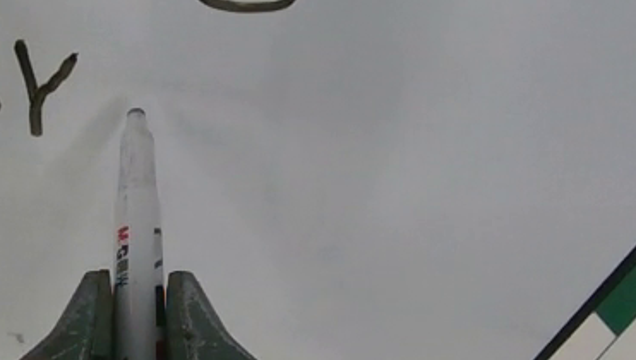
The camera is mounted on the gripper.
Operator: Could you work out the distance between the surface at <306, 167> and the surface at <314, 0>, in centimeters? Round it.
Robot: They're about 6 centimeters apart.
Operator: distance from camera to the surface at <21, 180>, in centimeters? Round it.
Robot: Around 20 centimeters.
Operator: What's the distance to the surface at <306, 167> from the camera position, in centimeters? Round it.
Robot: It's roughly 22 centimeters from the lens.
